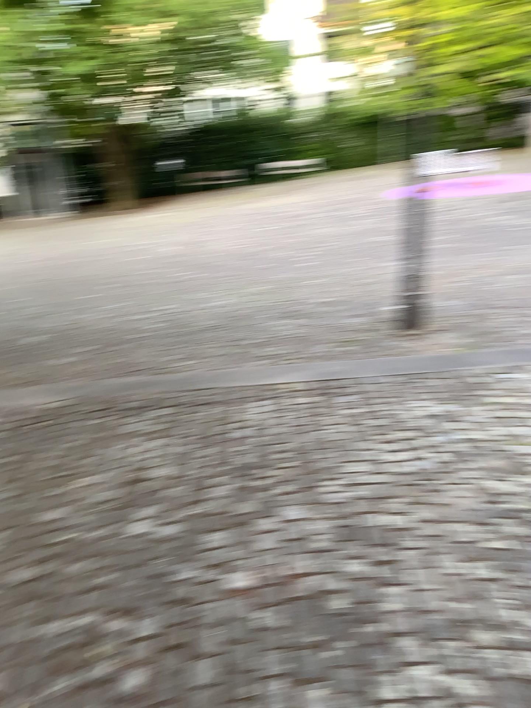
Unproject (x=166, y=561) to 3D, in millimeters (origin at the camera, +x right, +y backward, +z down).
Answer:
(-386, -2260, 804)

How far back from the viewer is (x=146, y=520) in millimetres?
2537

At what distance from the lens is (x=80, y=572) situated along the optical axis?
2227 millimetres

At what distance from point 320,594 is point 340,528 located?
394 millimetres

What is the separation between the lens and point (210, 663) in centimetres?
177

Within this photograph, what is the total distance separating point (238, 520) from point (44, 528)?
83 centimetres

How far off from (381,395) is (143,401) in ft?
5.00

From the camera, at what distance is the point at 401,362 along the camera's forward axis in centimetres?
419

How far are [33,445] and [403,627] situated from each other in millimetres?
2289

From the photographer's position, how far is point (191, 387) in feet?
13.3

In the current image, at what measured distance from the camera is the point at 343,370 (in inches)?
163

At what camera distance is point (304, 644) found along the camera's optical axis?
1824 mm

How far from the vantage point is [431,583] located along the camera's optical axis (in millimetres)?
2037

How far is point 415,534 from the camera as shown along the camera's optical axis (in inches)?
90.7

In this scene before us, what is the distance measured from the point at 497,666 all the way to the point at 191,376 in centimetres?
295

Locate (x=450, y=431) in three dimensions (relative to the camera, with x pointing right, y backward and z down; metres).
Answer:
(0.96, -3.07, 0.41)

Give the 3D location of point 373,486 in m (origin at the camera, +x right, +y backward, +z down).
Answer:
(0.48, -2.66, 0.61)

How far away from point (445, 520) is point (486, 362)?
188 cm
